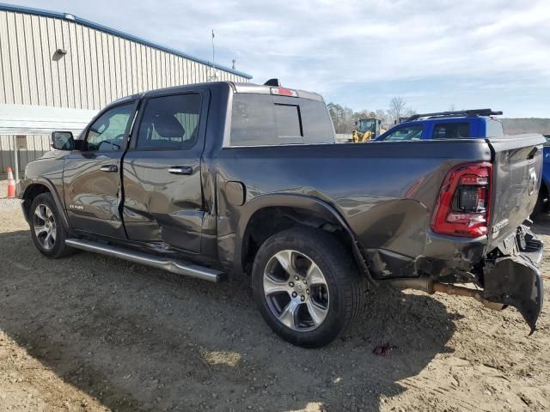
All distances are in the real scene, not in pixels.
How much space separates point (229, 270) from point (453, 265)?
1836 millimetres

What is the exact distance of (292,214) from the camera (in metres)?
3.10

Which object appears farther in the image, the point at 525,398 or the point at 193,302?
the point at 193,302

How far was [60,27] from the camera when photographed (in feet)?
51.8

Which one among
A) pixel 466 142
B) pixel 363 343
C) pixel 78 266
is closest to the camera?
pixel 466 142

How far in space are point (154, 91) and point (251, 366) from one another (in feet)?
8.86

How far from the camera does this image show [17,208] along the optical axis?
893 centimetres

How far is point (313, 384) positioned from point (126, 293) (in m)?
2.28

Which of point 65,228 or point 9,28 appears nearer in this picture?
point 65,228

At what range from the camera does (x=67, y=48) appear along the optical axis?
52.5 feet

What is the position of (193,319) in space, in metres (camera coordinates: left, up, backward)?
(0.71, -0.99, -3.54)

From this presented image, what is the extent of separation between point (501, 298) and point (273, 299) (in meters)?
1.57

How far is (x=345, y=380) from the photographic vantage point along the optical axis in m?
2.66

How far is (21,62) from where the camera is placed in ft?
48.6

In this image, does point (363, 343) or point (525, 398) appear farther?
point (363, 343)

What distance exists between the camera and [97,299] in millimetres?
3957

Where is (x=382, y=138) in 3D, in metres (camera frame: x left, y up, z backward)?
(-2.40, 1.50, -9.05)

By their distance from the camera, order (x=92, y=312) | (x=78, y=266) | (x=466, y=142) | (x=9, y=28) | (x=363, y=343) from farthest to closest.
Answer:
1. (x=9, y=28)
2. (x=78, y=266)
3. (x=92, y=312)
4. (x=363, y=343)
5. (x=466, y=142)

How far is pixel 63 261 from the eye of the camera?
16.6 feet

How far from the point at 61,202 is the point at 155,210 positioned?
1.81 metres

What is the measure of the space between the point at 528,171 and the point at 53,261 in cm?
517

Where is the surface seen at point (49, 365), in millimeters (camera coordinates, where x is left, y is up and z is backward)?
(1599, -1130, -2881)

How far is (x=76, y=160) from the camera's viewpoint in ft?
15.0
